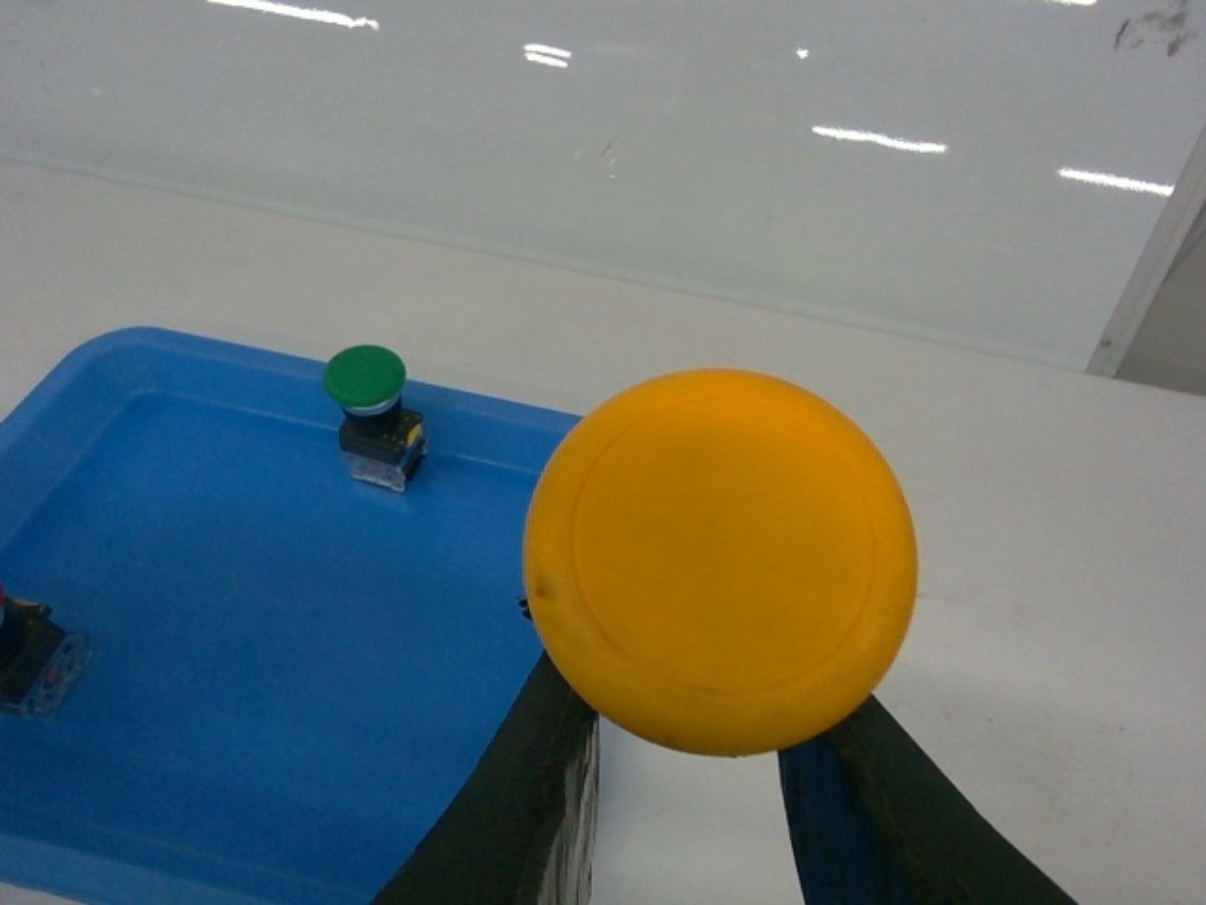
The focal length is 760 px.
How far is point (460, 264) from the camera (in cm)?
52.7
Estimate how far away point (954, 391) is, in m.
0.49
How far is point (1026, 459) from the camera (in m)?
0.46
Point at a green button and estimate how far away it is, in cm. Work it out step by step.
Location: (366, 376)
Edge pixels: (325, 377), (404, 377)
Apparent size = 404 − 325 = 79 px
True size ≈ 3.6 cm
Distance = focal length × true size / apparent size = 760 × 3.6 / 79 = 34.6 cm
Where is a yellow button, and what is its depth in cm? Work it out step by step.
Location: (722, 547)
Edge pixels: (524, 561), (916, 561)
Apparent size = 916 − 524 = 392 px
True size ≈ 3.7 cm
Distance = focal length × true size / apparent size = 760 × 3.7 / 392 = 7.2 cm
